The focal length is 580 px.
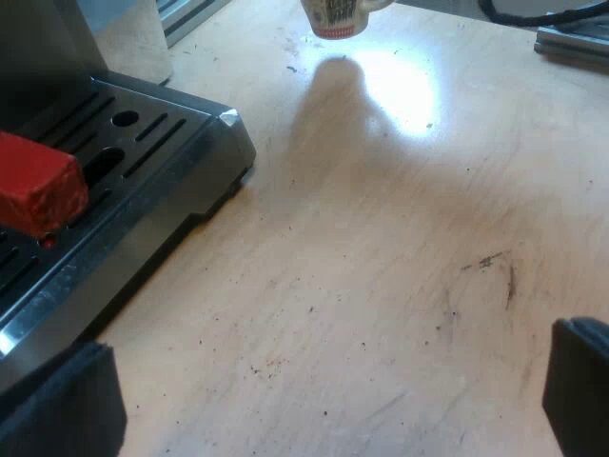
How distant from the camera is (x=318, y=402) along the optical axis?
1.030 feet

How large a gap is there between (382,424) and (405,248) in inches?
4.89

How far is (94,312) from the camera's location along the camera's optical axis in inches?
12.87

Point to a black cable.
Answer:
(533, 20)

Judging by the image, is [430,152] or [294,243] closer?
[294,243]

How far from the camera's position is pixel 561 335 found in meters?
0.111

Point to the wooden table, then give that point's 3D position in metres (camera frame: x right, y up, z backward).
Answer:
[381, 268], at (0.045, -0.016, -0.374)

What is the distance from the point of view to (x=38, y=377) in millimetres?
99

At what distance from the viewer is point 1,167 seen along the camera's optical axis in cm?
16.2

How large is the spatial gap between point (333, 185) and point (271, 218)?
0.181 feet

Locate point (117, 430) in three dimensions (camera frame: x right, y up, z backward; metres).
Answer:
(-0.040, -0.038, -0.118)

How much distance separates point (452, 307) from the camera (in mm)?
352

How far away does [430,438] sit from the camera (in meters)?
0.299

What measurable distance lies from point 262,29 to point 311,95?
0.123m

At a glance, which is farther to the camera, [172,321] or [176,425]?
[172,321]

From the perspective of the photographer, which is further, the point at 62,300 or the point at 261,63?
the point at 261,63

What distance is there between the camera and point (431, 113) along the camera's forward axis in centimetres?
48.0

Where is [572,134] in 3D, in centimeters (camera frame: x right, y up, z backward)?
(20.3, 8.5, -45.6)

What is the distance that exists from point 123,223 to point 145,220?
1.3 cm
